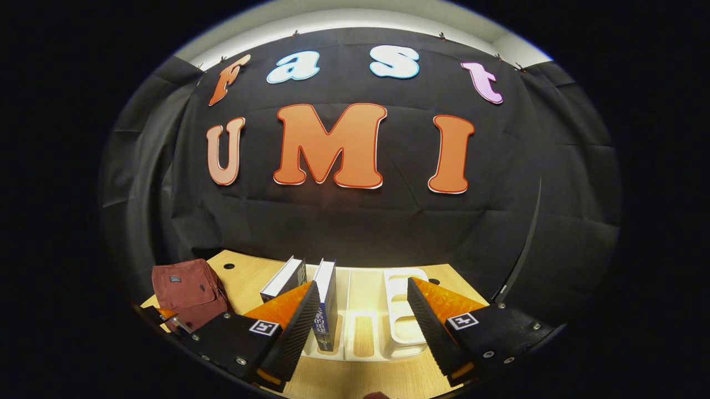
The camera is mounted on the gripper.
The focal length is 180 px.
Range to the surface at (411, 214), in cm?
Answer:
57.5cm
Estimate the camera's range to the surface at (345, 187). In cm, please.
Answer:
55.2cm
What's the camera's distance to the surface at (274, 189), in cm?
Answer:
57.7cm
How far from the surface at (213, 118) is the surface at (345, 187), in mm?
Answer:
709mm
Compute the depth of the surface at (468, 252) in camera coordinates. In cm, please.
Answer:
65.1cm
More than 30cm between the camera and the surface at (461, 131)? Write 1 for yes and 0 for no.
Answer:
1
